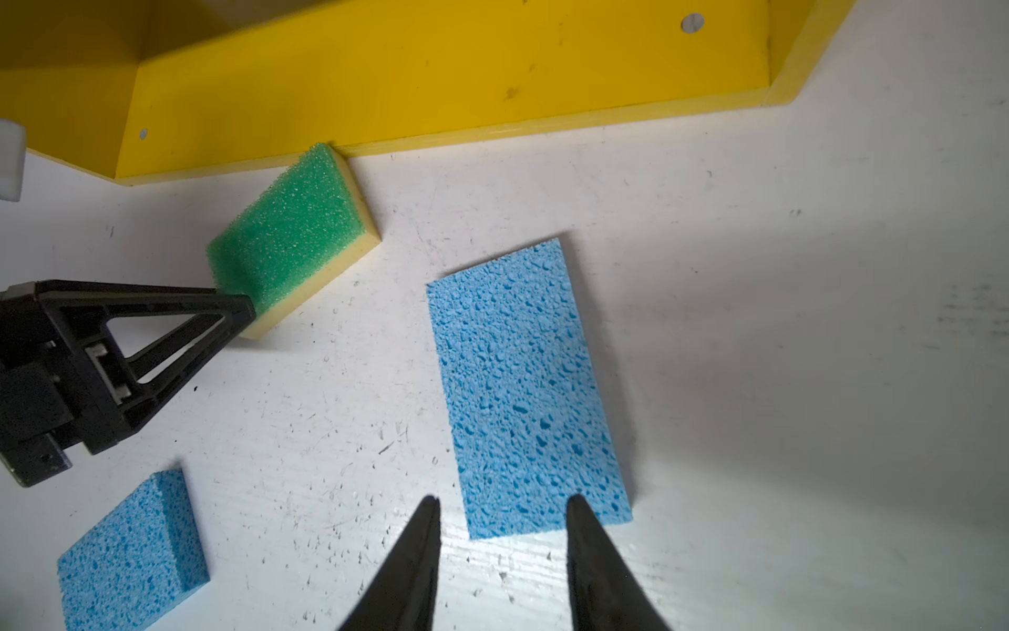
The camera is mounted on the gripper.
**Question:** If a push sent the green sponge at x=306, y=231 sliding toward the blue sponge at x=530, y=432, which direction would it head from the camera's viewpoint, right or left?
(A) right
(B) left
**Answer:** (A) right

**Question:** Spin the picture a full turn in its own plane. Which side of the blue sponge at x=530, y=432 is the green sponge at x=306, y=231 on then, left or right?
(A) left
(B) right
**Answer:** (A) left

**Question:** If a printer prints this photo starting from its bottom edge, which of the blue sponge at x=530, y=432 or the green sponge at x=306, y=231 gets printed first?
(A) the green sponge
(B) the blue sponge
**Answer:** (B) the blue sponge

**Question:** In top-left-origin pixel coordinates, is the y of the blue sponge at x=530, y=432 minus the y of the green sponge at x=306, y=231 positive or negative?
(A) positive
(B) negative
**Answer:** (A) positive

